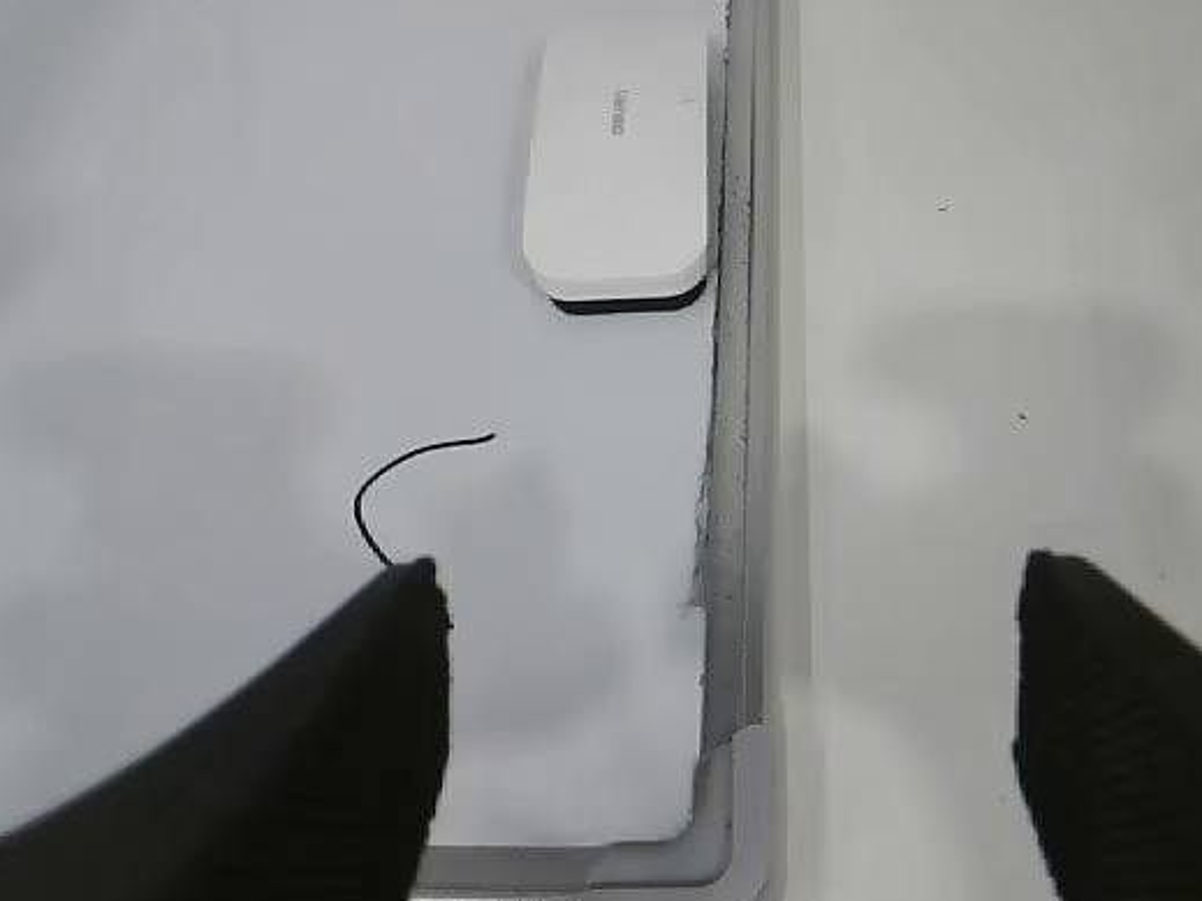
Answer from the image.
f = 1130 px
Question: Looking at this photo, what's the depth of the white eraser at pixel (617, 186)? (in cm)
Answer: The white eraser at pixel (617, 186) sits about 38.3 cm away.

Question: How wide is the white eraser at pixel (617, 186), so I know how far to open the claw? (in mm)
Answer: About 61 mm, judging by the image.

